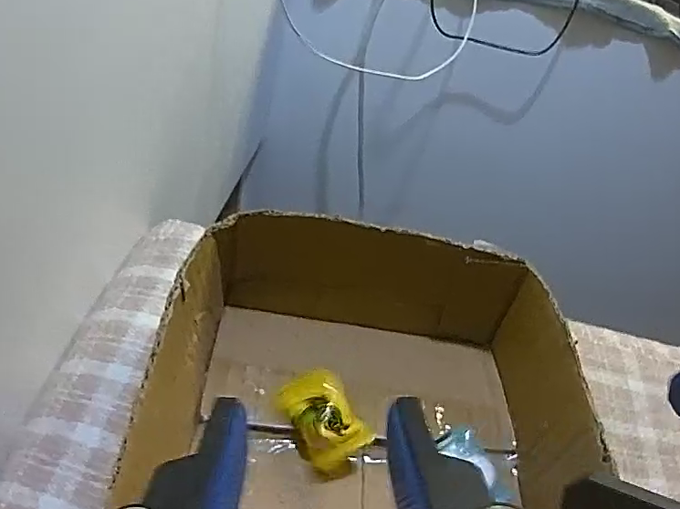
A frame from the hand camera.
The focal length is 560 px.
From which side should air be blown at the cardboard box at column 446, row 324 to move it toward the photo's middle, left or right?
right
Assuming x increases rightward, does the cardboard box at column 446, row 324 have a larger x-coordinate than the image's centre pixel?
yes
